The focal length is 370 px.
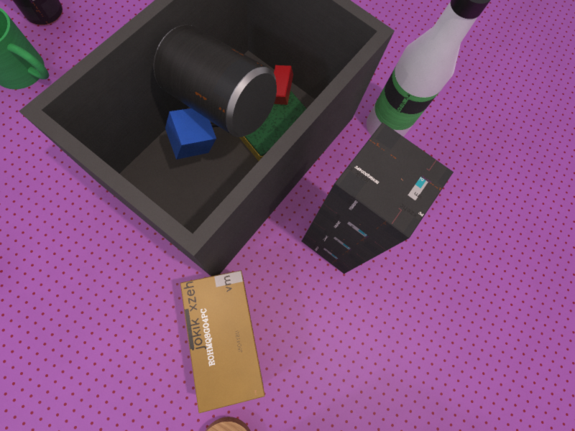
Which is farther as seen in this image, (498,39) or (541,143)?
(498,39)

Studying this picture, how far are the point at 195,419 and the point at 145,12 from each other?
16.96 inches

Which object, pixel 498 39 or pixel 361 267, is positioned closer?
pixel 361 267

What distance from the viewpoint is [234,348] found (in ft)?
1.205

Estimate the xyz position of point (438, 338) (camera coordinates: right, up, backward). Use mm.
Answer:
(189, -154, -464)

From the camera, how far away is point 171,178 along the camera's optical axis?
489 millimetres

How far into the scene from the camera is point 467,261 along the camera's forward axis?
495 mm

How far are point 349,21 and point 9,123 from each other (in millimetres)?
456

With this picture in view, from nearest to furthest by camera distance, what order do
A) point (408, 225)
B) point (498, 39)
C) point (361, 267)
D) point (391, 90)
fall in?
point (408, 225) → point (391, 90) → point (361, 267) → point (498, 39)

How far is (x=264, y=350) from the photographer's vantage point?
0.442 meters

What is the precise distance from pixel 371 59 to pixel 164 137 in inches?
11.34

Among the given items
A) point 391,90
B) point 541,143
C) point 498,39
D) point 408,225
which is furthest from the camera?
point 498,39

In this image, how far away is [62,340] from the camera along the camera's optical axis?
1.399ft

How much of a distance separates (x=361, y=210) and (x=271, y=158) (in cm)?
9.3

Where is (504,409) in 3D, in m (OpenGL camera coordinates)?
(0.262, -0.234, -0.447)

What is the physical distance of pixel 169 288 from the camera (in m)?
0.453

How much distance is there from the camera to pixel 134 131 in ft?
1.483

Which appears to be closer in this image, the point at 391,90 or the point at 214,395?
the point at 214,395

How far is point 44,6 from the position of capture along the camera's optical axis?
1.683 feet

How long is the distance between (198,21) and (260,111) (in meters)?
0.139

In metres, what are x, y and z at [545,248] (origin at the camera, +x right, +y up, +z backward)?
(0.356, -0.046, -0.510)

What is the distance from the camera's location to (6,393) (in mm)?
407

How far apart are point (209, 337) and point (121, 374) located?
13.7cm
